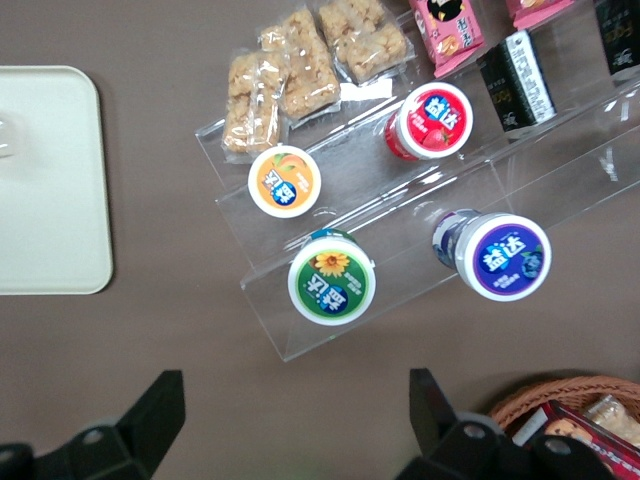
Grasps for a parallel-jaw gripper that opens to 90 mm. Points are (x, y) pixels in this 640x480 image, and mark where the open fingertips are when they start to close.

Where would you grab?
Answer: [[249, 204], [327, 160]]

